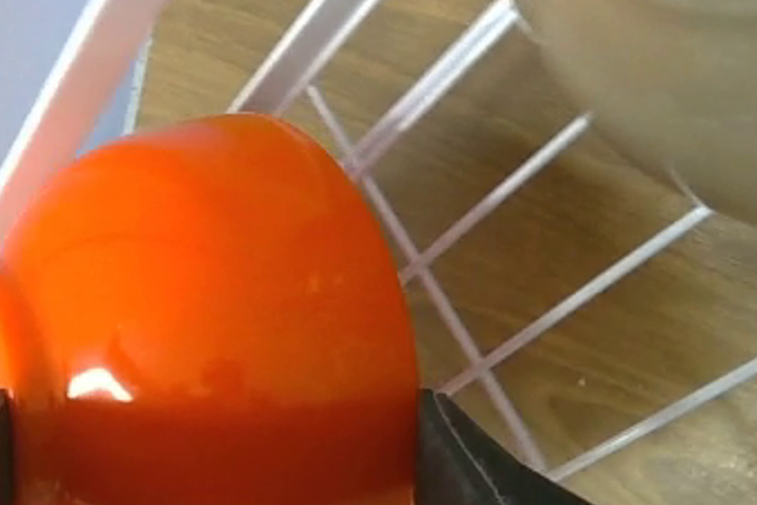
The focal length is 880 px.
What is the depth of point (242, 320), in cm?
13.0
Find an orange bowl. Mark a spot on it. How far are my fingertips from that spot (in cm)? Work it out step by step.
Where the fingertips would meet: pixel (222, 413), depth ≈ 14.9 cm
Orange bowl: pixel (188, 320), depth ≈ 12.9 cm
Ahead = object depth − fingertip depth = 12.9 − 14.9 = -2.0 cm
Right of the fingertips ≈ -0.4 cm
Down from the fingertips ≈ -1.6 cm
Distance = √(ahead² + right² + down²) = √((-2.0)² + (-0.4)² + (-1.6)²) = 2.6 cm
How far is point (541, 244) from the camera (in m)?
0.219
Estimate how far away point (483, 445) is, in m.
0.116
